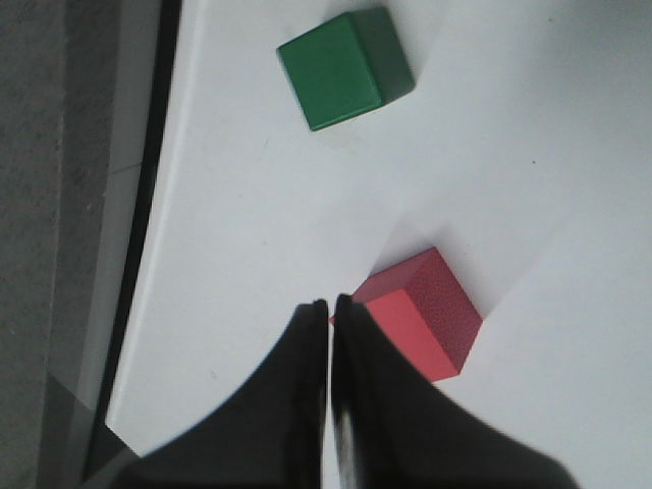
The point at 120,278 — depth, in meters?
0.472 m
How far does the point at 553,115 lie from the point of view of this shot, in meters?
0.260 m
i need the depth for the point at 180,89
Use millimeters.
386 mm
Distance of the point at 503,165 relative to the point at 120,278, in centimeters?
35.9 cm
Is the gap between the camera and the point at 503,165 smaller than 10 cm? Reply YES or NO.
NO
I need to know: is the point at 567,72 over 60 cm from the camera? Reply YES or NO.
NO
